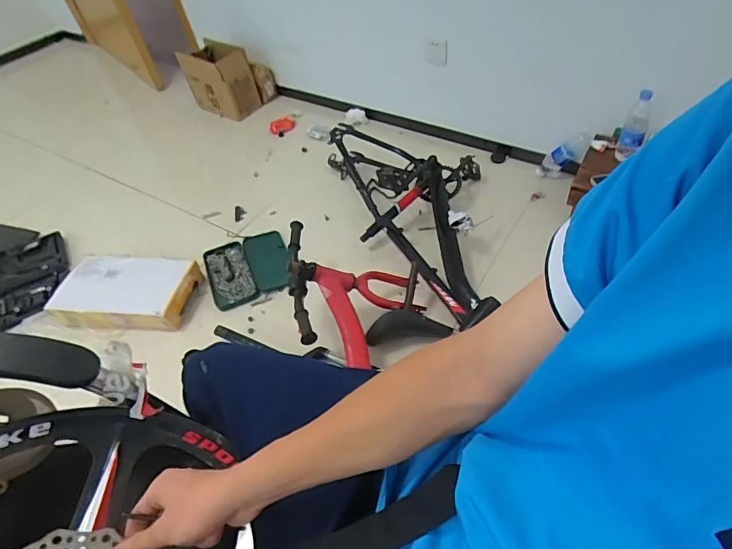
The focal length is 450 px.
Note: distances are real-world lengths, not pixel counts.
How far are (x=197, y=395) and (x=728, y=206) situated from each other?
62.3 cm

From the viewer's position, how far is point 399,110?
5.895 ft

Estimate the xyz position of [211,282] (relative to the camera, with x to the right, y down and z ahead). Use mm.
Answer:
(-455, 25, 1401)

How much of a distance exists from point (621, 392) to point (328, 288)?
2.901 ft

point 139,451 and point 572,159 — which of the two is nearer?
point 139,451

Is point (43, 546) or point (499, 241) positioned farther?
point (499, 241)

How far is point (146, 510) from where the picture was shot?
0.446m

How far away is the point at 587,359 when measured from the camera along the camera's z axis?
0.232 m

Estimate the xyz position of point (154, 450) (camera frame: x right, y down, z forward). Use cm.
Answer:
(-23.9, 20.3, 54.2)

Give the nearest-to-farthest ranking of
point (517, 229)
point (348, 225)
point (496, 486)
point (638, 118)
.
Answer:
point (496, 486) → point (638, 118) → point (517, 229) → point (348, 225)

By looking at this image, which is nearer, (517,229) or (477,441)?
(477,441)

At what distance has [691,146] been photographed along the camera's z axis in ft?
0.672

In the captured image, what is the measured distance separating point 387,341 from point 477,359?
834mm

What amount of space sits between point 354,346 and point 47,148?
1.720m

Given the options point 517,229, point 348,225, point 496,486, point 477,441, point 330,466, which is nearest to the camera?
point 496,486

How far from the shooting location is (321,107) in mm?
1917

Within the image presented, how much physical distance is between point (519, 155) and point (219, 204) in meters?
1.078

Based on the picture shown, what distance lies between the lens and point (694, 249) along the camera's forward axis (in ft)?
0.643

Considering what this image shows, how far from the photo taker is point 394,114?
1.830 meters

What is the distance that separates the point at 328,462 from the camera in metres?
0.387

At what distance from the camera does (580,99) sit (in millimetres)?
1323

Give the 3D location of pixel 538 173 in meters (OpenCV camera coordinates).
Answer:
(0.626, -0.365, 1.550)

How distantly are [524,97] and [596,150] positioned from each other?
0.279 meters
